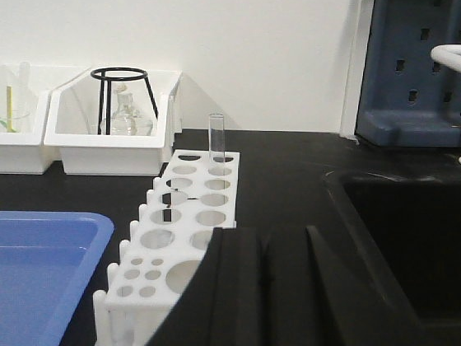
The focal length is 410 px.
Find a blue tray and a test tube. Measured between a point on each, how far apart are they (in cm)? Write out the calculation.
Blue tray: pixel (51, 251), depth ≈ 41.2 cm
Test tube: pixel (216, 133), depth ≈ 38.3 cm
Gap in the image plane ≈ 20.5 cm
Depth gap = 41.2 − 38.3 = 2.9 cm
Distance = √(gap in the image plane² + depth gap²) = √(20.5² + 2.9²) = 20.7 cm
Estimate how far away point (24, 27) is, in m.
0.702
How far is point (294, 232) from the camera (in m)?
0.108
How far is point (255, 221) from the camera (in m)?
0.496
